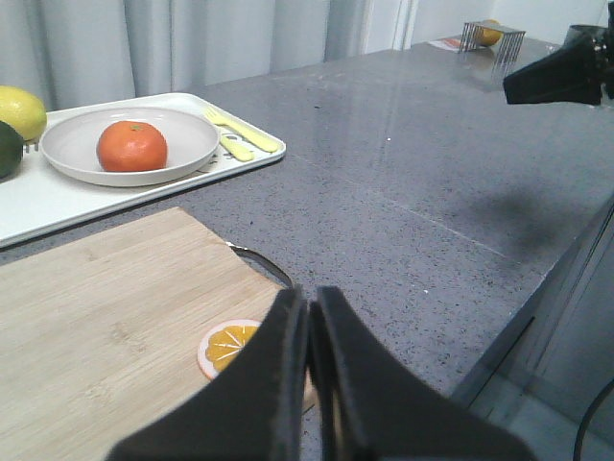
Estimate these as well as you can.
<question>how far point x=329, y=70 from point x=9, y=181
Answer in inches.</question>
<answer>26.6 inches.</answer>
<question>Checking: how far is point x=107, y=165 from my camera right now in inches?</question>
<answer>19.3 inches.</answer>
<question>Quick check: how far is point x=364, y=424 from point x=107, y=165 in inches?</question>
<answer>19.1 inches.</answer>
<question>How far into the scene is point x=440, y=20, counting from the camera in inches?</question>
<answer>53.2 inches.</answer>
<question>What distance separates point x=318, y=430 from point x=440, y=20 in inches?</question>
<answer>51.8 inches.</answer>
